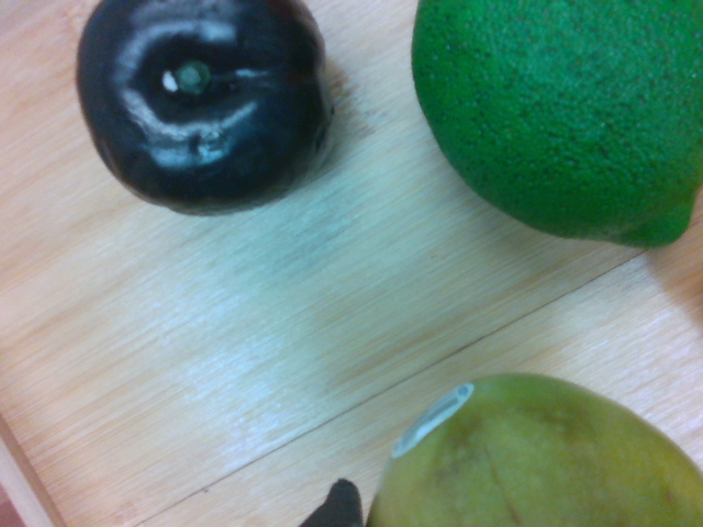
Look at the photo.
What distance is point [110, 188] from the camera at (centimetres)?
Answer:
18.8
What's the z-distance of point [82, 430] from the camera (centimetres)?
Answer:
18.9
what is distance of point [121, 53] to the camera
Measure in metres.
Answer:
0.140
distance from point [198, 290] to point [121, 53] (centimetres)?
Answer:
7.0
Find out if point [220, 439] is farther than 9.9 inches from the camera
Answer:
no
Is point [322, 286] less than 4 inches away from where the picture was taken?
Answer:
no
